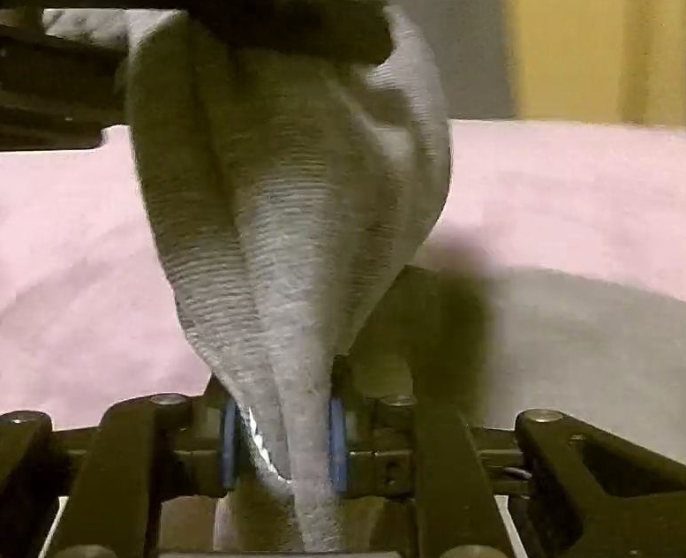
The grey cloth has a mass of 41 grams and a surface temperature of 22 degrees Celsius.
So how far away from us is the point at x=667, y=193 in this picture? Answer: about 0.370 m
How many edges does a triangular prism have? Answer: Nine edges
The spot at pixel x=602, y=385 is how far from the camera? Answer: about 0.285 m
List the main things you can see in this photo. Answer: Grey ribbed cloth, black gripper, pink surface, yellow background area
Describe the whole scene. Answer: A grey ribbed cloth hangs in the middle of the view, pinched at the bottom between the blue pads of a black gripper, with another dark mechanical part near its top. Behind it is a pale pink surface with a shadowed greyish area on the right. The background at the top right is grey and yellow.
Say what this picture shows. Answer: A black gripper with blue pads holds a piece of grey ribbed cloth in front of a pink surface.
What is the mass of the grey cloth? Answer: The grey cloth has a mass of 41 grams.
